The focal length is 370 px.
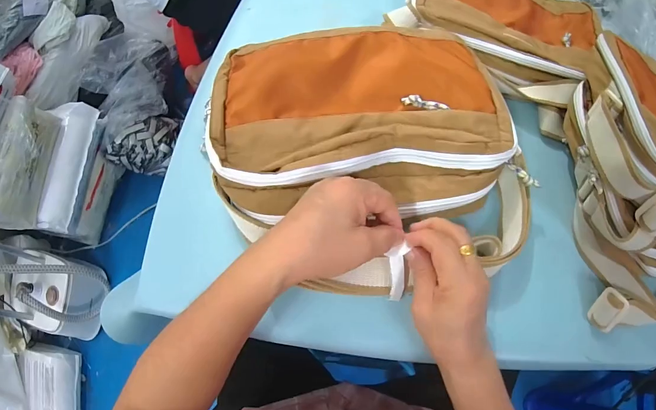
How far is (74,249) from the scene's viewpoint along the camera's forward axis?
1.14 meters

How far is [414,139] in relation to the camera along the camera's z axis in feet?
1.02

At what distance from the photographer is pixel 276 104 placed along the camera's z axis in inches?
12.80

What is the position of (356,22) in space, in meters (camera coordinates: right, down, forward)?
(0.033, -0.249, 0.449)

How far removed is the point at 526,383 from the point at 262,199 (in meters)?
1.15

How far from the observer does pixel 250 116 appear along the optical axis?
0.32 meters

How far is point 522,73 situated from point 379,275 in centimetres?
31.3

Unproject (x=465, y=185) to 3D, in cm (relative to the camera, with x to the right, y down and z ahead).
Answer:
(12.4, -2.0, 31.6)

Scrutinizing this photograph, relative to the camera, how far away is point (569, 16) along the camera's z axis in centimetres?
41.3

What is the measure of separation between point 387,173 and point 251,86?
15.0 centimetres

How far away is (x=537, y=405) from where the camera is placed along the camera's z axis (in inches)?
34.59

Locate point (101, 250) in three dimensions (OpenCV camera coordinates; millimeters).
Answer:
(-822, 131, 1131)

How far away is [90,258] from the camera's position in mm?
1140

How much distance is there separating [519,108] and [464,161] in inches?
6.29

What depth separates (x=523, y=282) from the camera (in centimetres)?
32.3

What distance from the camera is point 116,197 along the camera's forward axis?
118.1cm
